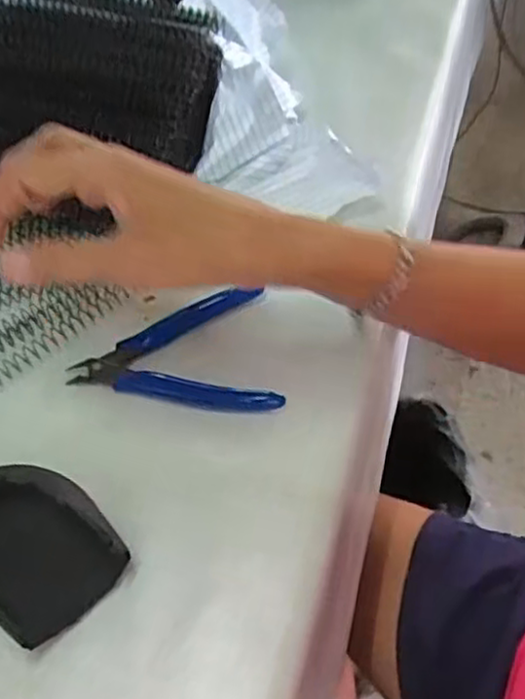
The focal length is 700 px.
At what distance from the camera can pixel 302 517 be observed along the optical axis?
1.170 ft

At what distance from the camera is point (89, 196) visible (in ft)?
1.034

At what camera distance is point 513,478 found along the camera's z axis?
1189 mm

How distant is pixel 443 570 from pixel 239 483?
0.233m

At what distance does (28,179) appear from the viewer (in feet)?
1.056

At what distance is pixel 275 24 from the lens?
1.797 ft

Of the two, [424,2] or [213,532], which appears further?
[424,2]

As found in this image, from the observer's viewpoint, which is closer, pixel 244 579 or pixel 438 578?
pixel 244 579

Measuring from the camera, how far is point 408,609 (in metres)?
0.512

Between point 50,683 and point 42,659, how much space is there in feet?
0.038

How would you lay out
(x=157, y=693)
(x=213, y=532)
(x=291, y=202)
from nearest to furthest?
(x=157, y=693) < (x=213, y=532) < (x=291, y=202)

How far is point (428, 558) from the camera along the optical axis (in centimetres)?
54.0

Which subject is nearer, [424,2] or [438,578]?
[438,578]

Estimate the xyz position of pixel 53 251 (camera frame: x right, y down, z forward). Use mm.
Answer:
(-93, -44, 316)

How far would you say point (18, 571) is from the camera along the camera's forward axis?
0.324 meters

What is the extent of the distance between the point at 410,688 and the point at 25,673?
274 mm

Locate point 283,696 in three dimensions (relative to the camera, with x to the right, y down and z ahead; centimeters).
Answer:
(1.0, 15.1, 31.0)

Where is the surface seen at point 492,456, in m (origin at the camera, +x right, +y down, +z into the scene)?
(0.400, 0.184, 1.202)

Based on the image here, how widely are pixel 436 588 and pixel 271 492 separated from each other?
0.705 ft

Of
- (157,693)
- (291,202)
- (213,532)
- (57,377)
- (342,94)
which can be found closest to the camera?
(157,693)

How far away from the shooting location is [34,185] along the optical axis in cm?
32.0

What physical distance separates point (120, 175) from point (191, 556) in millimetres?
182

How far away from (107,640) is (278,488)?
0.351ft
